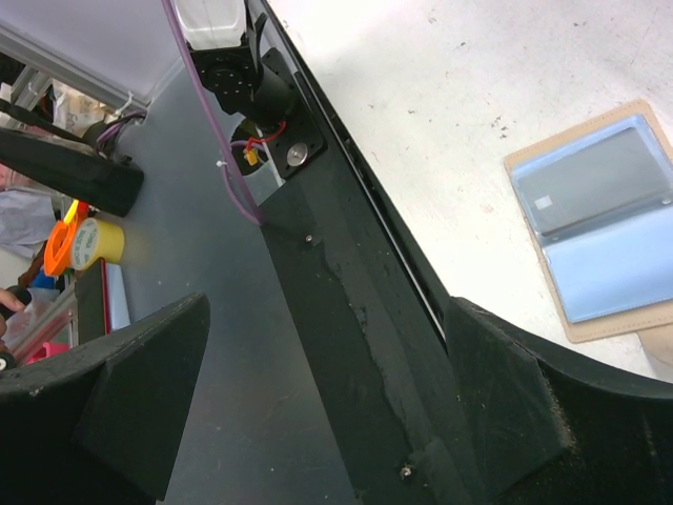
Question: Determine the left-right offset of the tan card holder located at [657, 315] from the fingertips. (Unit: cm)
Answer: Right by 21.4 cm.

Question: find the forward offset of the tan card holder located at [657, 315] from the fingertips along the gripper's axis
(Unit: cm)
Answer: 5.9 cm.

